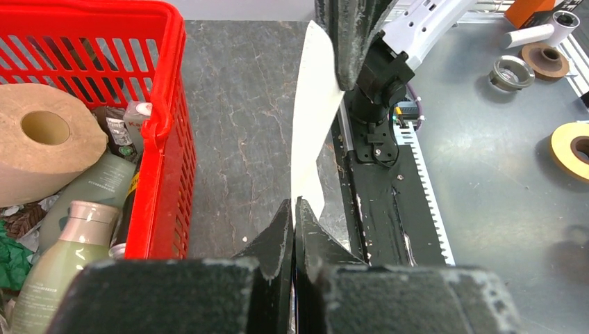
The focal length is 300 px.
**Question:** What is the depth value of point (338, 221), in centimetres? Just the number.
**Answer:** 44.8

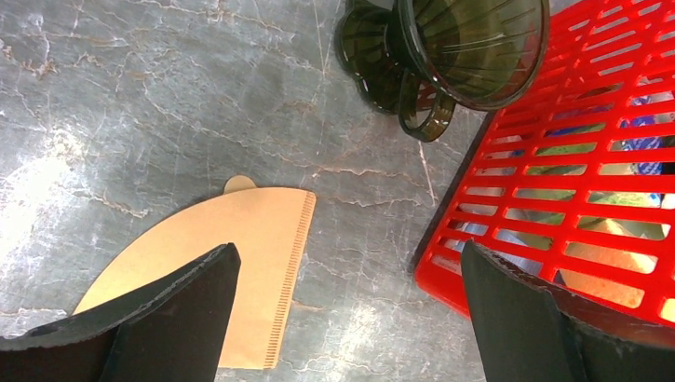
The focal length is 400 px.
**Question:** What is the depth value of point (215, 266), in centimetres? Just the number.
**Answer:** 12.5

